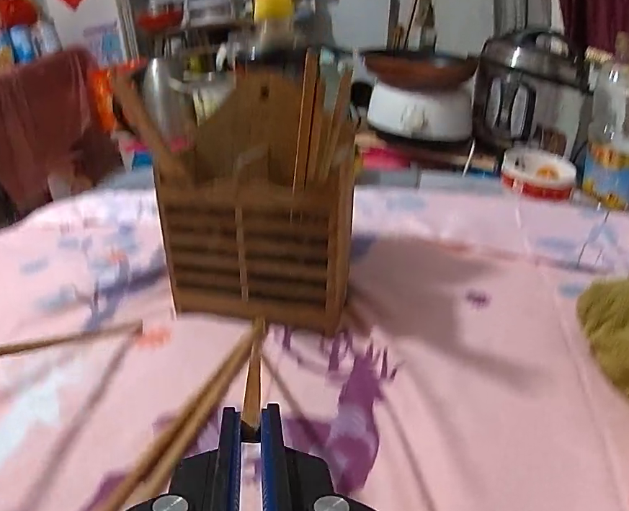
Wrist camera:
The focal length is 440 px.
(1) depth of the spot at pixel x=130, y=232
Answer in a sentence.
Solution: Relative to the camera, the spot at pixel x=130, y=232 sits at a depth of 0.539 m.
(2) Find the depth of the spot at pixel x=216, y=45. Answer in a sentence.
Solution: The range from the camera to the spot at pixel x=216, y=45 is 2.030 m.
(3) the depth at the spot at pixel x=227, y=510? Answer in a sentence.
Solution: Along the camera's viewing axis, the spot at pixel x=227, y=510 is 0.073 m out.
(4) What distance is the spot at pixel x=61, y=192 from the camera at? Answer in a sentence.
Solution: The estimated depth of the spot at pixel x=61, y=192 from the camera is 1.890 m.
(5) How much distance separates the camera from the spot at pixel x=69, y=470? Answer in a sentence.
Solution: The depth at the spot at pixel x=69, y=470 is 0.214 m.
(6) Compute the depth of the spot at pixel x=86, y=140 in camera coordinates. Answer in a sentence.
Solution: Relative to the camera, the spot at pixel x=86, y=140 sits at a depth of 1.981 m.
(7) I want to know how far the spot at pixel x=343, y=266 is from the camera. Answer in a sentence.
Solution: Judging by eye, the spot at pixel x=343, y=266 is 0.342 m from the camera.
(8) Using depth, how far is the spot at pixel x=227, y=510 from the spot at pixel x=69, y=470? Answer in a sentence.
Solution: The distance from the spot at pixel x=227, y=510 to the spot at pixel x=69, y=470 is 0.207 m.
